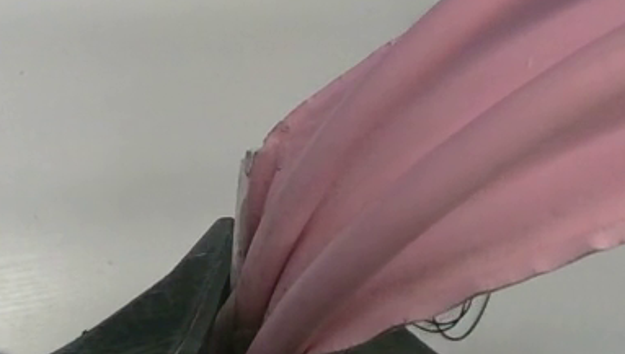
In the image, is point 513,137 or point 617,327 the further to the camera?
point 617,327

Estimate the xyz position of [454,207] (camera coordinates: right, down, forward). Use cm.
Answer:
(1.7, 0.4, 8.3)

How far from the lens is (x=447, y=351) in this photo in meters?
0.71

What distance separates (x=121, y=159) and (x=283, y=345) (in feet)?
1.78

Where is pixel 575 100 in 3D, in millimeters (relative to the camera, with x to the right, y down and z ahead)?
(29, -9, 80)

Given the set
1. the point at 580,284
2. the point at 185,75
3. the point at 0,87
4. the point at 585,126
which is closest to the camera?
the point at 585,126

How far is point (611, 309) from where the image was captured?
0.83m

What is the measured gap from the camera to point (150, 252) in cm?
59.9

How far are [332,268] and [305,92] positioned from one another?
2.089ft

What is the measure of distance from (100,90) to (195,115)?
88mm

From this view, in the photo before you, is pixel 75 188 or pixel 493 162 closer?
pixel 493 162

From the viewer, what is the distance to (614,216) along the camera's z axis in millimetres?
77

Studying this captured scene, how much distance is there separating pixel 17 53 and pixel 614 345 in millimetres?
705

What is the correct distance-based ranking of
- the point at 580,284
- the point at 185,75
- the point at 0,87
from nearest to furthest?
the point at 0,87
the point at 185,75
the point at 580,284

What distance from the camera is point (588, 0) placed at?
0.09m

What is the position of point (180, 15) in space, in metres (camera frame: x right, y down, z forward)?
(-0.127, -0.155, 0.672)

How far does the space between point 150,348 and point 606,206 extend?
5.3 centimetres

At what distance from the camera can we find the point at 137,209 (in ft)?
1.98

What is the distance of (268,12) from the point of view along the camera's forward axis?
72.0cm

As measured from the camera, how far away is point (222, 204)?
641mm

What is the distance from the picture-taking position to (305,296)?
8.8cm

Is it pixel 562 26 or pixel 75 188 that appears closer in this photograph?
pixel 562 26

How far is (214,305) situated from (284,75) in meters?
0.62
